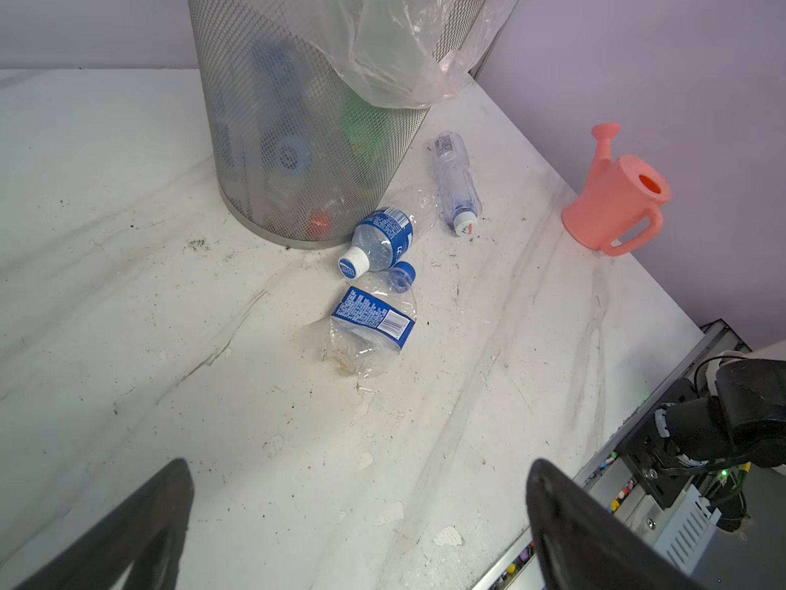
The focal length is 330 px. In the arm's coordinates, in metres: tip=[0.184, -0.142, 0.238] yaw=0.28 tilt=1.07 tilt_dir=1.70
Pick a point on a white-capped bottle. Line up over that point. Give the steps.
White-capped bottle: pixel (382, 236)
Going straight down, the gripper lands at: (284, 513)
Offset right in the picture ≈ 0.074 m
Offset up in the picture ≈ 0.246 m
Picture right, in the arm's axes = (cos(yaw), sin(yaw)) = (cos(0.28), sin(0.28)) = (0.961, 0.276)
Picture up, in the arm's axes = (-sin(yaw), cos(yaw)) = (-0.276, 0.961)
Move = offset right × picture right + offset up × picture up = 0.074 × (0.961, 0.276) + 0.246 × (-0.276, 0.961) = (0.003, 0.257) m
New position = tip + move = (0.184, -0.142) + (0.003, 0.257) = (0.187, 0.115) m
Distance to move = √(0.003² + 0.257²) = 0.257 m
Lined up before the move (within 0.02 m)? 0.257 ≥ 0.02, so no
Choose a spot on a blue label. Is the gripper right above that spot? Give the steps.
Blue label: pixel (363, 310)
Going straight down, the gripper lands at: (284, 513)
Offset right in the picture ≈ 0.060 m
Offset up in the picture ≈ 0.174 m
Picture right, in the arm's axes = (cos(yaw), sin(yaw)) = (cos(0.28), sin(0.28)) = (0.961, 0.276)
Picture up, in the arm's axes = (-sin(yaw), cos(yaw)) = (-0.276, 0.961)
Move = offset right × picture right + offset up × picture up = 0.060 × (0.961, 0.276) + 0.174 × (-0.276, 0.961) = (0.010, 0.184) m
New position = tip + move = (0.184, -0.142) + (0.010, 0.184) = (0.194, 0.042) m
Distance to move = √(0.010² + 0.184²) = 0.184 m
Lined up (within 0.02 m)? 0.184 ≥ 0.02, so no
